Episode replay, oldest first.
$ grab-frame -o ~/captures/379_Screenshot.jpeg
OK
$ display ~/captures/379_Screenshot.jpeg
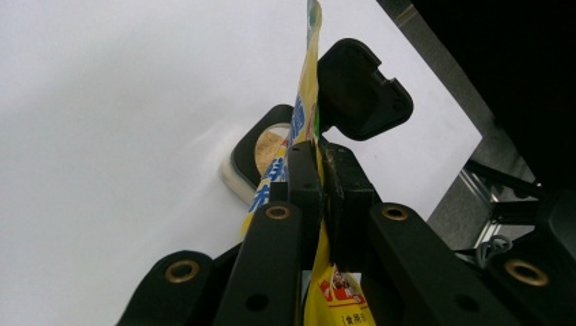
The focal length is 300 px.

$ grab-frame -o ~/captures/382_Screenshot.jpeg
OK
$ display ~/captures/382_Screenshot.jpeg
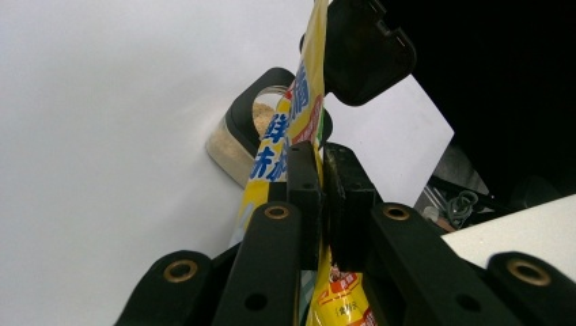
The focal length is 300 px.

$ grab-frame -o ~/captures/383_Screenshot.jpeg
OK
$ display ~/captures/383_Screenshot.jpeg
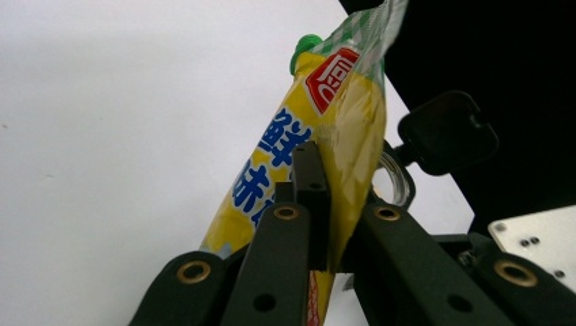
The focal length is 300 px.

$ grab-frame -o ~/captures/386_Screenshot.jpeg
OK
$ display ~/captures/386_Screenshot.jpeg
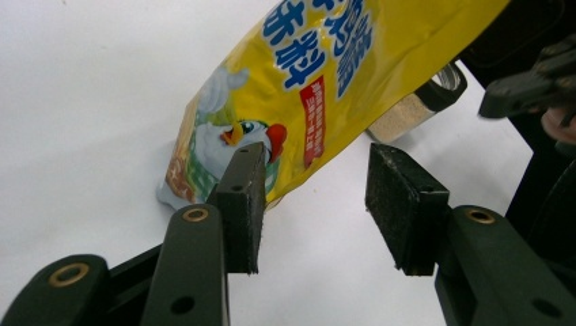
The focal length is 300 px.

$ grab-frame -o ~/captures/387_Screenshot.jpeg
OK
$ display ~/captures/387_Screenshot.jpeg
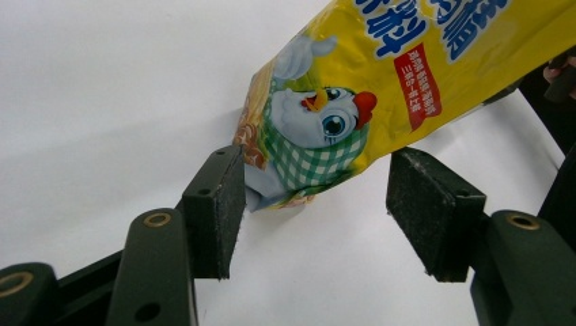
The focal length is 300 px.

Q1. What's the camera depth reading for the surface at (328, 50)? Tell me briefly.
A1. In this image, the depth of the surface at (328, 50) is roughly 13.8 cm.

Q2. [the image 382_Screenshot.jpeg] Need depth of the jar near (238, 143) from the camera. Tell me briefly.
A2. Looking through the camera, the jar near (238, 143) is about 22.4 cm away.

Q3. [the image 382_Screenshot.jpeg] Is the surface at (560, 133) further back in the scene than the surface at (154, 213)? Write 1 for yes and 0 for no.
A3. 1

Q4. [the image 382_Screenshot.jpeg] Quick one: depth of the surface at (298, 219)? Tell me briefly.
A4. The distance between the lens and the surface at (298, 219) is 7.0 cm.

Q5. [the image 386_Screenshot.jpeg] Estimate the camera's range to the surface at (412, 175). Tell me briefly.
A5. The camera sees the surface at (412, 175) at a depth of 8.5 cm.

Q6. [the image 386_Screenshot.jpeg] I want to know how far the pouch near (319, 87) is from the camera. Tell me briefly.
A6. The range from the camera to the pouch near (319, 87) is 11.9 cm.

